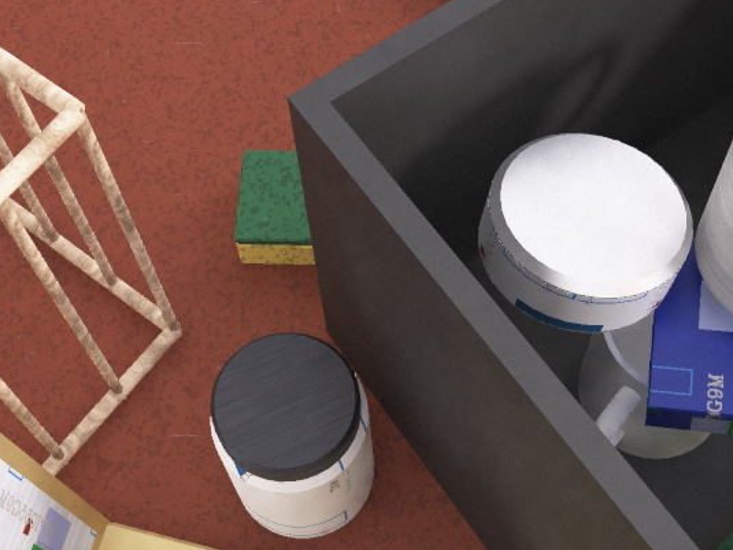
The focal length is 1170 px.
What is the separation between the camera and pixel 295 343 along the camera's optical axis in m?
0.52

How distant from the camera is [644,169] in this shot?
1.641 ft

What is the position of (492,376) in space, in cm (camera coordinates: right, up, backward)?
(4.3, -3.5, -40.7)

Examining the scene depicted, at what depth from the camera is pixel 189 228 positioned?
66.9 cm

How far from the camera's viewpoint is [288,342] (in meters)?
0.52

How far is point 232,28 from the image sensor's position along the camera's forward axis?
73.2cm

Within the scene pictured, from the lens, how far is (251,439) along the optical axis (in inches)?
19.66

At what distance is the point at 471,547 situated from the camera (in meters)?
0.58

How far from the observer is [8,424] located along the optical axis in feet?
2.03

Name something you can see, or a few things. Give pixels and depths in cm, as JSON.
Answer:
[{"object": "jar", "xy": [293, 434], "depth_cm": 50.0}, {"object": "can", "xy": [584, 232], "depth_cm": 47.8}]

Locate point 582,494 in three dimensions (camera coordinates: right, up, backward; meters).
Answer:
(0.072, -0.073, -0.391)
